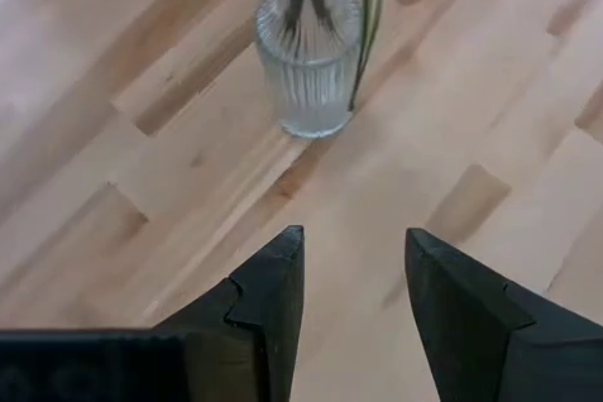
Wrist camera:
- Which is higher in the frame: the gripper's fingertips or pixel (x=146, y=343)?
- The gripper's fingertips are higher in the frame.
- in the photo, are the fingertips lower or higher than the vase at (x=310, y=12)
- In the photo, the fingertips appear lower than the vase at (x=310, y=12).
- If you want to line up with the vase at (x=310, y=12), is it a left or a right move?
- Looks like left.
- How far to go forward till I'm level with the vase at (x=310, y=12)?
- Approx. 11.3 centimeters.
